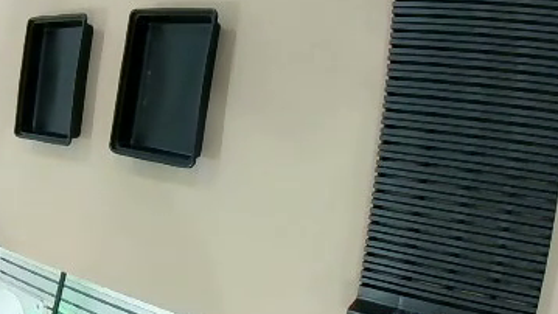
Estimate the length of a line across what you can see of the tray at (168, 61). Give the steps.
Physical size: about 19.2 cm
Edge pixels: (153, 161), (176, 9)
Size in the image = sqrt((176 - 153)^2 + (161 - 9)^2) = 154 px
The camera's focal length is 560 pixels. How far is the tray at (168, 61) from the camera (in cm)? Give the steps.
Depth = focal length * physical size / size in the image = 560 * 19.2 / 154 = 69.8 cm
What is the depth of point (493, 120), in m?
0.466
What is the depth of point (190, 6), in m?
0.681
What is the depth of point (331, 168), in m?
0.581
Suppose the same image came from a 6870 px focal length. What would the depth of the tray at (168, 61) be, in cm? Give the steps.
Depth = focal length * physical size / size in the image = 6870 * 19.2 / 154 = 856.5 cm
